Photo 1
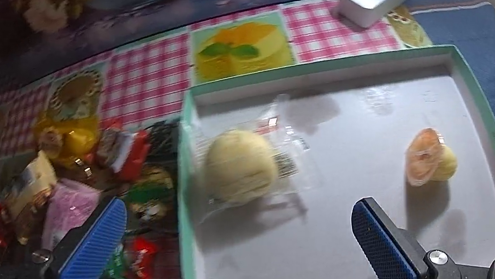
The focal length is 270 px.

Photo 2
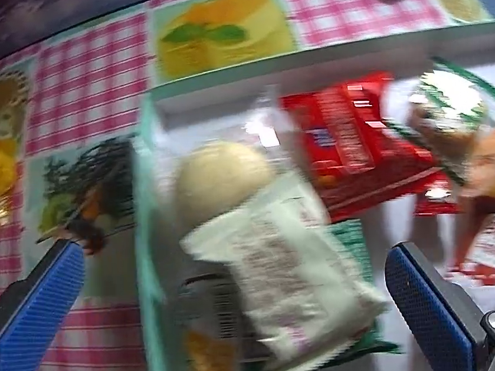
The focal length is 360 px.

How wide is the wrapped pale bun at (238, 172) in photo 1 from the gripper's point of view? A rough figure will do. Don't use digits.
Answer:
Six centimetres
